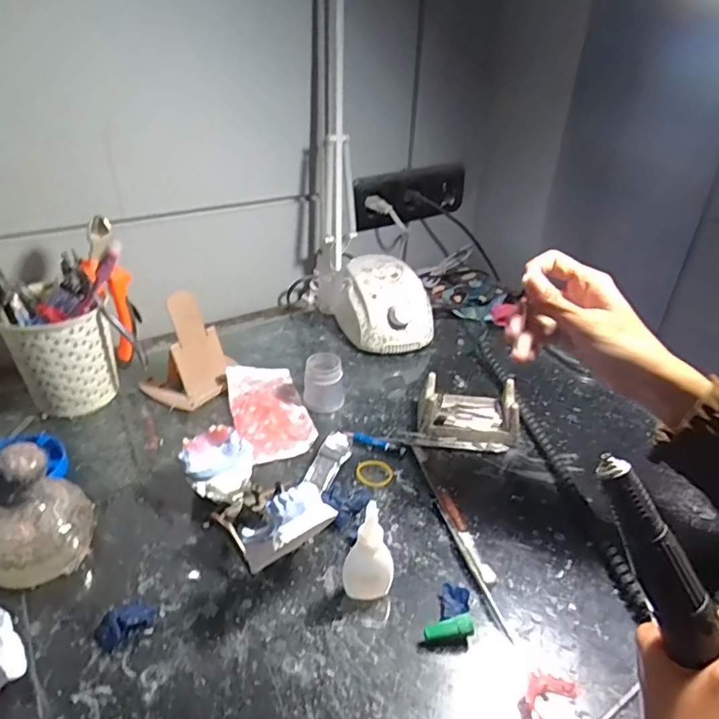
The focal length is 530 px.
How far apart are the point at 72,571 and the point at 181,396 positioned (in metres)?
0.21

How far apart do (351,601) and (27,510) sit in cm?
23.9

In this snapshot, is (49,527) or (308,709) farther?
(49,527)

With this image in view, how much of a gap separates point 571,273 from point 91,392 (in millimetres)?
464

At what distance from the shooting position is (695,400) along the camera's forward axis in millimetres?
363

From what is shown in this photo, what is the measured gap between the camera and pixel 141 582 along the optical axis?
0.39 m

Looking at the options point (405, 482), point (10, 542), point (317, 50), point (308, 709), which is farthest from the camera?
point (317, 50)

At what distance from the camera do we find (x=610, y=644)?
1.179ft

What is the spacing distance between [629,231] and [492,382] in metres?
0.27

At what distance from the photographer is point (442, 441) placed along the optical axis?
0.52 metres

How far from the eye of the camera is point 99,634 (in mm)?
353

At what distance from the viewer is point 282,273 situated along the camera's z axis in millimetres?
765

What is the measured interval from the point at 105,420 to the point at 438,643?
38.8 centimetres

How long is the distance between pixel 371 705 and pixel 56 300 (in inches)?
17.77

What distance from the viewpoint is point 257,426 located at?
1.770 ft

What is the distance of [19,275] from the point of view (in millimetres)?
581

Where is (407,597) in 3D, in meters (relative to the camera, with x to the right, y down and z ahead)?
(0.035, 0.174, 0.389)

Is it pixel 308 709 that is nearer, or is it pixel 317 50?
pixel 308 709

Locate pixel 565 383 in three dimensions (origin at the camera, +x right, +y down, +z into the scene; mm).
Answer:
(240, 28, 620)

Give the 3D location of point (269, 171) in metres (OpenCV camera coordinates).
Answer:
(-0.129, -0.269, 0.761)

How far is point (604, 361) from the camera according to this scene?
1.241 feet

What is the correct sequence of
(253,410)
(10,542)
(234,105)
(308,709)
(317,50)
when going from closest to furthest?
1. (308,709)
2. (10,542)
3. (253,410)
4. (317,50)
5. (234,105)

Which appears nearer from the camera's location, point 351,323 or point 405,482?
point 405,482
